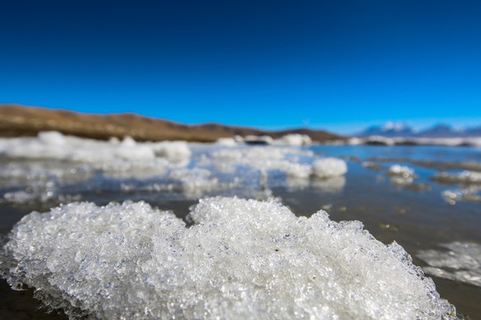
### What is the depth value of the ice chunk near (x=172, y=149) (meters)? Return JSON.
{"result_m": 2.413}

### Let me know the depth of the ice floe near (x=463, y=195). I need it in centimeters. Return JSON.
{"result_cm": 115.8}

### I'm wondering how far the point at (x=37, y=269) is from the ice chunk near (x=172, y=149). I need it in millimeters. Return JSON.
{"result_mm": 1827}

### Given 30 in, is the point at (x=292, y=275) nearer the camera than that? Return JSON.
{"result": true}

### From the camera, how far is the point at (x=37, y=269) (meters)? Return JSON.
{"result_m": 0.619}

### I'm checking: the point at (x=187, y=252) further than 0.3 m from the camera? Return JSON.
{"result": true}

